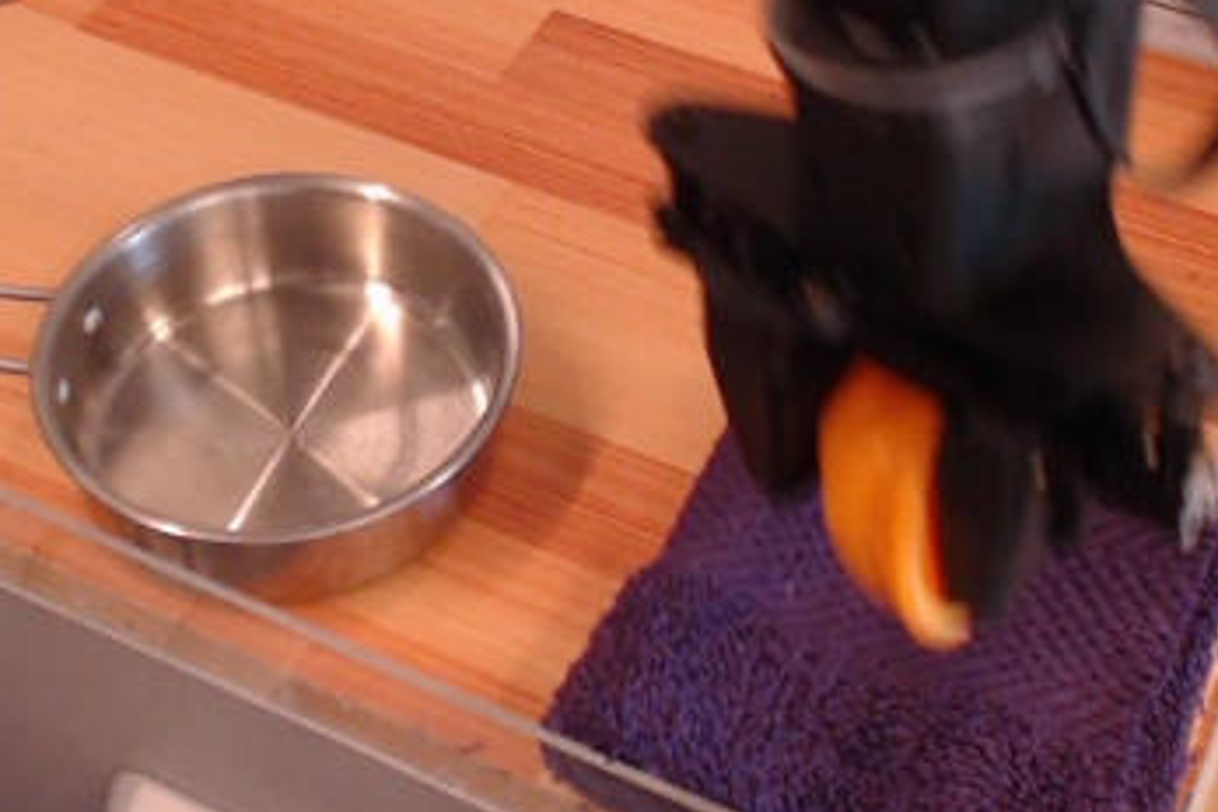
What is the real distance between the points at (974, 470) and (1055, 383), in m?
0.018
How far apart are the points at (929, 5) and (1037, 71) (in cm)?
2.0
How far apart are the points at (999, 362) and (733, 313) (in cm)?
4.3
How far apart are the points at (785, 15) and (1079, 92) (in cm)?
4.8
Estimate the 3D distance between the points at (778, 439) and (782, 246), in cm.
3.7
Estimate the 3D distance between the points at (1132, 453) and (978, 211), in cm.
4.3
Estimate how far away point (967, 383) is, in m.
0.319
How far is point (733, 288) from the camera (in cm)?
33.6
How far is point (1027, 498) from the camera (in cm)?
30.9
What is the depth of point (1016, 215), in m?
0.306
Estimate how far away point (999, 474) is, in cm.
30.9
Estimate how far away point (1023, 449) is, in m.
0.304
